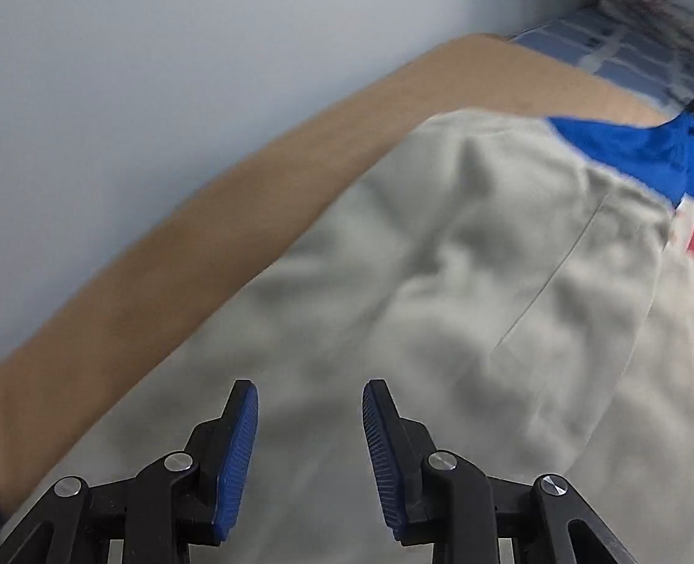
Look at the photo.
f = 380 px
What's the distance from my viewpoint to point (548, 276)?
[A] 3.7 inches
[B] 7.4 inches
B
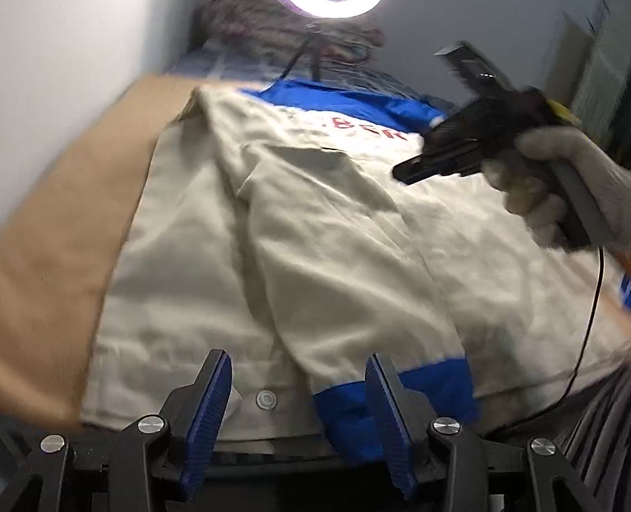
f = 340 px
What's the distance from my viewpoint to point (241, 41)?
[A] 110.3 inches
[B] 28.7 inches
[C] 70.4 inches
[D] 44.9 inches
D
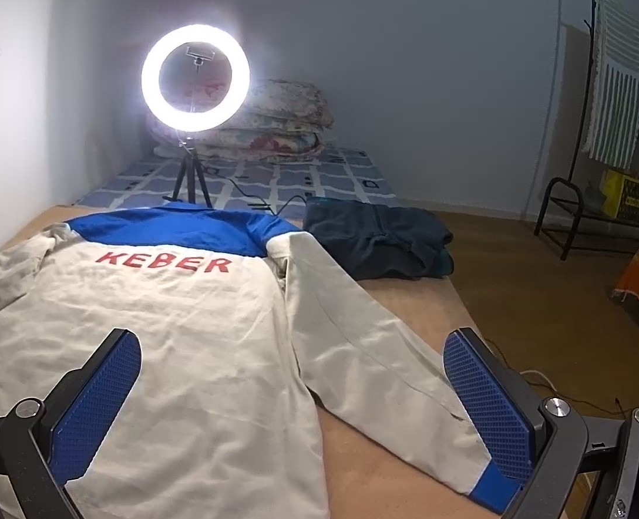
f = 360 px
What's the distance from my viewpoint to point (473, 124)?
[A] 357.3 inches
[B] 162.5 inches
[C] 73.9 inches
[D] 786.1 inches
C
